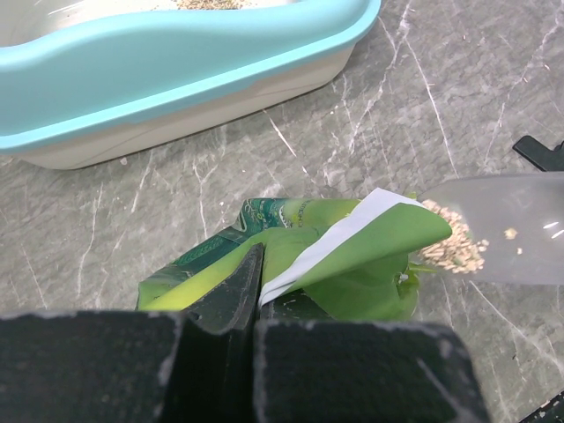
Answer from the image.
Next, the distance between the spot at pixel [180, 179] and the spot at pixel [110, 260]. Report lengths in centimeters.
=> around 11.7 cm
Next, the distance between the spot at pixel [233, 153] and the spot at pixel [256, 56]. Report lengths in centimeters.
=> around 11.7 cm
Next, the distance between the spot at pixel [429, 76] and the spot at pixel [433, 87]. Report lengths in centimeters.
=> around 1.8 cm
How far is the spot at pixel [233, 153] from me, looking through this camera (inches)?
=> around 16.1 in
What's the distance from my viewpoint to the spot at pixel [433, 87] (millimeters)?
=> around 429 mm
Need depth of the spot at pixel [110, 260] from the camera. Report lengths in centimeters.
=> around 37.1 cm
